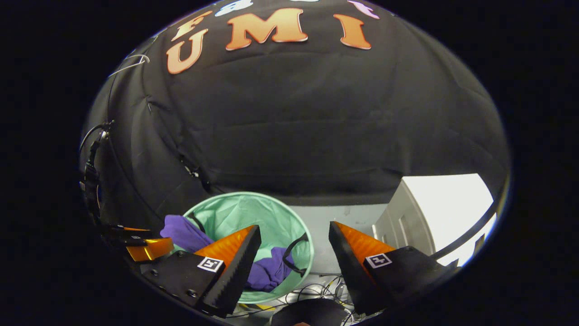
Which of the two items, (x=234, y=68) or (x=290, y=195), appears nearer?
(x=234, y=68)

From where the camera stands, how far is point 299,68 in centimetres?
49.6

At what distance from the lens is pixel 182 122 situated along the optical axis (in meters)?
0.640

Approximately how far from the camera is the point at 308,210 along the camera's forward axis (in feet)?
3.326

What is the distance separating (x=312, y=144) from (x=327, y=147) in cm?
8.6

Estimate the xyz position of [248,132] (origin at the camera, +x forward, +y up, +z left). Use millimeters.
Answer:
(689, 196, 212)

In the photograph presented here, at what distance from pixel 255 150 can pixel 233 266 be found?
724 mm

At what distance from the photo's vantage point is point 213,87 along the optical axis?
1.720ft

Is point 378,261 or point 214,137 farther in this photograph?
point 214,137

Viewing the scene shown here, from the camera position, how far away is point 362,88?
1.771 feet

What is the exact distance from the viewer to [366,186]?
3.051 feet

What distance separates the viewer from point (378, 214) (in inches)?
37.08

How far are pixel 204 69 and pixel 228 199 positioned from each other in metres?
0.694

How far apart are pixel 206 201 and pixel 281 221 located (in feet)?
0.832

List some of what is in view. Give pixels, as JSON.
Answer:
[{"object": "grey panelled cabinet", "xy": [407, 227]}]

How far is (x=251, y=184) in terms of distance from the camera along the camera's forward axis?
90.6cm

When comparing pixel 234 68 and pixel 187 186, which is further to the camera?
pixel 187 186

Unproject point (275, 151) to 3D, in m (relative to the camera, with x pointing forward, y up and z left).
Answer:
(0.757, 0.094, 0.080)
